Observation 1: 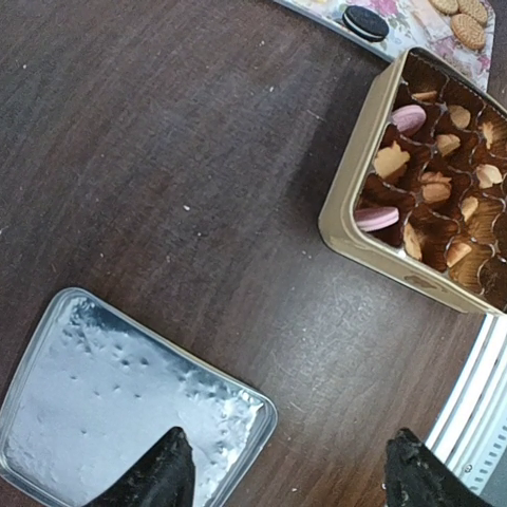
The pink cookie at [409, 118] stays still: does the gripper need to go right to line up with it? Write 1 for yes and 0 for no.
1
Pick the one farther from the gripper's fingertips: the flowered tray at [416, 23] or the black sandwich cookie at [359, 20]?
the flowered tray
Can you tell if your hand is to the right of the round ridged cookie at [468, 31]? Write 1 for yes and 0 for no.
0
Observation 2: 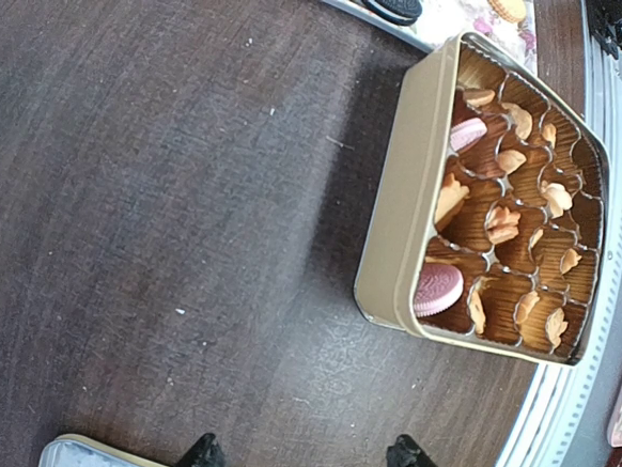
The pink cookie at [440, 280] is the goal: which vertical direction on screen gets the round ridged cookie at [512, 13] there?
down
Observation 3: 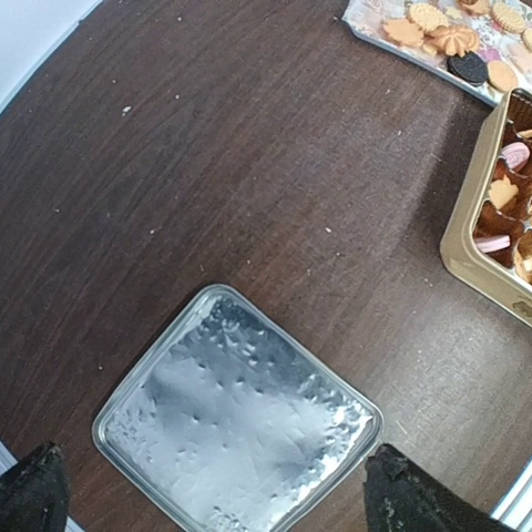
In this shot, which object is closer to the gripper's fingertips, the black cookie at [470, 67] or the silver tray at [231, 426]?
the silver tray
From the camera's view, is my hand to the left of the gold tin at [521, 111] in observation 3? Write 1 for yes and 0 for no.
1
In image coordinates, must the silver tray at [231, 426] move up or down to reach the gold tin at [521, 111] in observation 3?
up
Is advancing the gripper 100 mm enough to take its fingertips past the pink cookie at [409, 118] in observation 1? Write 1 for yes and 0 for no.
0
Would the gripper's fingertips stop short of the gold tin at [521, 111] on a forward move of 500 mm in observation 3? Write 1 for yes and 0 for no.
0
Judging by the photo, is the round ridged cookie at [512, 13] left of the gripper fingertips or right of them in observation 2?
right
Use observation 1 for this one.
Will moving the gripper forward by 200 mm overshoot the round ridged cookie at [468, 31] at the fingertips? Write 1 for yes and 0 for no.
0
